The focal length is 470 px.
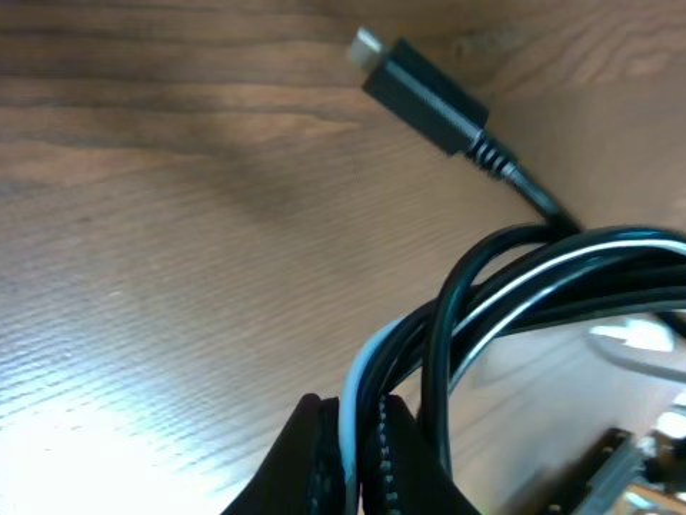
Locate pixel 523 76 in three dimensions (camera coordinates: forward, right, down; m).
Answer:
(0.381, 0.151, -0.150)

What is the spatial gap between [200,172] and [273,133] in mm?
47

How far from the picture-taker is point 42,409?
0.669 ft

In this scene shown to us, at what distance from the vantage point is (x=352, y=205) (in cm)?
29.1

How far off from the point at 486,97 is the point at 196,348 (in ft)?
0.910

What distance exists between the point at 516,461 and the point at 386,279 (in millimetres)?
245

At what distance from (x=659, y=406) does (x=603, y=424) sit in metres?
0.162

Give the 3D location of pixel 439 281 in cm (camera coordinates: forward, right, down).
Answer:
(34.3, 7.2, 1.7)

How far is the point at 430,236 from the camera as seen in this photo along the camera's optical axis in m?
0.333

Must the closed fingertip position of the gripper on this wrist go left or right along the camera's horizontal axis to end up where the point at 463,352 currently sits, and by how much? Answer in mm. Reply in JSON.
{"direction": "right", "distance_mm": 23}

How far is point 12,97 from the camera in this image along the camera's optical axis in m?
0.189

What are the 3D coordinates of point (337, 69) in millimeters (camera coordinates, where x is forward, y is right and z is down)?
(276, -3, -112)

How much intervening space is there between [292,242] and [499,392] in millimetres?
245

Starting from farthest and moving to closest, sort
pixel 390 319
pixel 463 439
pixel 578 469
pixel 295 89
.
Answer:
pixel 578 469
pixel 463 439
pixel 390 319
pixel 295 89

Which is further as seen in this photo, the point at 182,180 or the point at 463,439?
the point at 463,439

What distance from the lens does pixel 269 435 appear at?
271mm

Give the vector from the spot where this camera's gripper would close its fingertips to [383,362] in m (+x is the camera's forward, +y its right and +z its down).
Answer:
(0.001, 0.007, -0.012)

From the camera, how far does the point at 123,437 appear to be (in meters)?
0.224

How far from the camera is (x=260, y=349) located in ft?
0.862

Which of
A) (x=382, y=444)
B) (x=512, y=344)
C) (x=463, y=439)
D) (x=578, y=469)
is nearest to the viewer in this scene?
(x=382, y=444)

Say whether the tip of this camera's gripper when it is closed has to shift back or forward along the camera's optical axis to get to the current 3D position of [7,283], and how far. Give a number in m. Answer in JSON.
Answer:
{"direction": "forward", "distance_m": 0.098}

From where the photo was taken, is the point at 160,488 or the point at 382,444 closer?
the point at 382,444

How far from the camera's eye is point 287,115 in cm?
26.0

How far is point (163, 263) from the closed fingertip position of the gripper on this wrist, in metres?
0.163

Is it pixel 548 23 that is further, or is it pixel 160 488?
pixel 548 23

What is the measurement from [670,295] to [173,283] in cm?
20.5

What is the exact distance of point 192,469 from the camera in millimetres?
245
